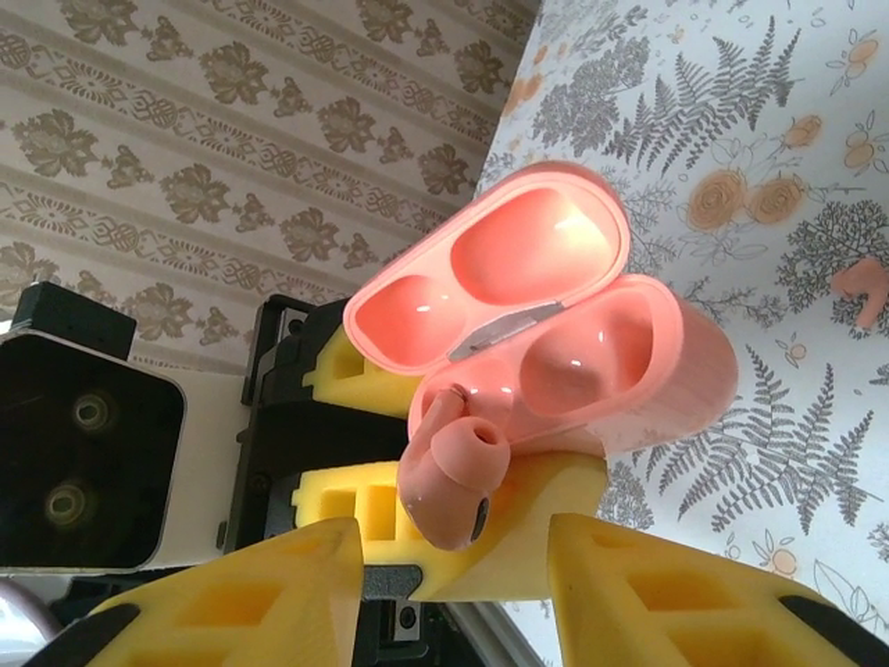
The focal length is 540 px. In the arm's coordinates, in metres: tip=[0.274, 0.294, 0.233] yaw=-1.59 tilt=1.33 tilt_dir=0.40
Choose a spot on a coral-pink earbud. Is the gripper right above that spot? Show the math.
Coral-pink earbud: pixel (454, 459)
Where the gripper would land: (482, 544)
Error right in the picture ≈ 0.016 m (measured parallel to the ground, though from here the point appears left of the landing spot)
Error up in the picture ≈ 0.006 m
Picture right, in the arm's axes = (cos(yaw), sin(yaw)) = (cos(-1.59), sin(-1.59)) = (-0.019, -1.000)
Picture up, in the arm's axes = (-sin(yaw), cos(yaw)) = (1.000, -0.019)
Move = error right × picture right + error up × picture up = 0.016 × (-0.019, -1.000) + 0.006 × (1.000, -0.019) = (0.006, -0.016) m
Target = tip + move = (0.274, 0.294) + (0.006, -0.016) = (0.280, 0.278) m
Distance to move = √(0.006² + (-0.016)²) = 0.017 m
Lined up (within 0.02 m)? 0.017 < 0.02, so yes
